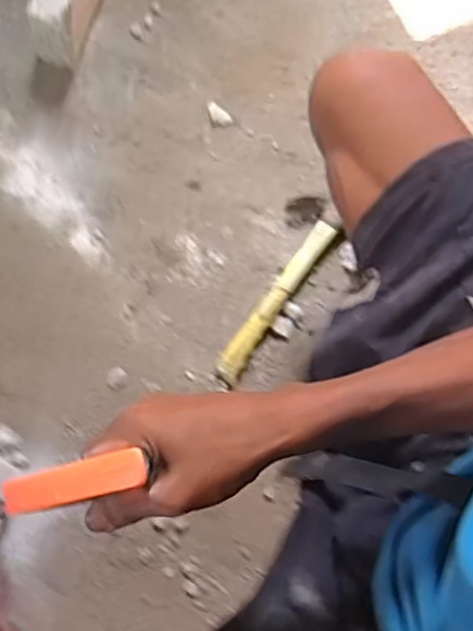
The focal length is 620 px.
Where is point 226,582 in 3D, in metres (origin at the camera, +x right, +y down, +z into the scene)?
(-0.013, 0.304, 0.695)

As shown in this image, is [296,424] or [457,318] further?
[457,318]

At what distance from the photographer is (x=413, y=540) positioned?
0.45m

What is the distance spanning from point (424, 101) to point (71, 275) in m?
0.44

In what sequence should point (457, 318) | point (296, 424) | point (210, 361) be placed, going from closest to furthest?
point (296, 424) < point (457, 318) < point (210, 361)

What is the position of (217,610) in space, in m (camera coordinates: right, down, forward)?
(-0.022, 0.333, 0.685)

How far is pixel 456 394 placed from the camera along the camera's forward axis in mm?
364

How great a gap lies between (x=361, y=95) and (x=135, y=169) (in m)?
0.35

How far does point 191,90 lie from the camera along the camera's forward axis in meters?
0.86

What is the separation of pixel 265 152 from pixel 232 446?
578 millimetres

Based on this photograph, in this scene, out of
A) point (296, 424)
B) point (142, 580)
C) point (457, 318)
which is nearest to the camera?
point (296, 424)

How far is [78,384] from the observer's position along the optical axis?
0.74 m

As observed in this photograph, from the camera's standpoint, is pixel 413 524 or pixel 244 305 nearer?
pixel 413 524

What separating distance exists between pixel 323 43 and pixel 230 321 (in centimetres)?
42.1

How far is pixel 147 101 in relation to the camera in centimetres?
85.3

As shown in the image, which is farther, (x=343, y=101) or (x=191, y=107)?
(x=191, y=107)

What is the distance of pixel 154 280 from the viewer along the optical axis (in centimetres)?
78.3

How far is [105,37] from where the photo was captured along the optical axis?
2.843 ft

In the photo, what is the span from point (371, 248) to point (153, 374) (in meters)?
0.32

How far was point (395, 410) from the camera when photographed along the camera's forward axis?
0.36m

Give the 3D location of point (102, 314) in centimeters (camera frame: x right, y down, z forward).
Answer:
(-17.0, 0.0, 76.8)

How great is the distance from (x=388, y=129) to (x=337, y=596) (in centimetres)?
38.6

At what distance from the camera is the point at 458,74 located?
921mm
